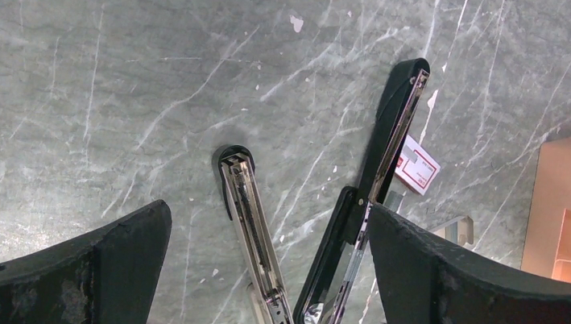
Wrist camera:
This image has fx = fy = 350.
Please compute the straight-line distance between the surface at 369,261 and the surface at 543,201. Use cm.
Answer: About 29.9 cm apart.
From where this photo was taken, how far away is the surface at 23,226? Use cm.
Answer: 23.1 cm, roughly.
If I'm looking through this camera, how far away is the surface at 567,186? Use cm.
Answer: It's about 46.3 cm away.
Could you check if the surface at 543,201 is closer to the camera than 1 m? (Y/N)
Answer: Y
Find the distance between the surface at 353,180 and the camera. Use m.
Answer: Maybe 0.350 m.
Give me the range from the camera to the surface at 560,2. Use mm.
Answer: Close to 432 mm.
